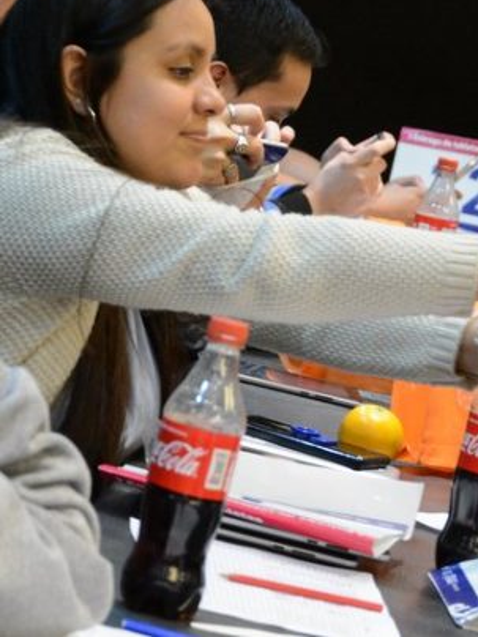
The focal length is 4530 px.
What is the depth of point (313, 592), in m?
3.90
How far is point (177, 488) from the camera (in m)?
3.75
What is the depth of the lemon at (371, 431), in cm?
454.4
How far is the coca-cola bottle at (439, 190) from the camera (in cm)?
525.5
